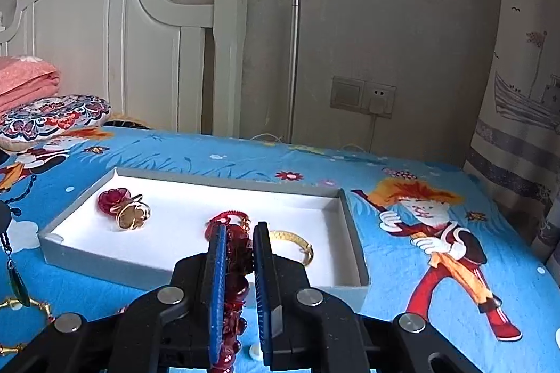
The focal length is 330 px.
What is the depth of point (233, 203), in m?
0.386
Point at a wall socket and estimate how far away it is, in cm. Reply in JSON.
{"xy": [349, 94], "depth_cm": 85.0}
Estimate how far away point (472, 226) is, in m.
0.351
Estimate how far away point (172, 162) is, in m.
0.515
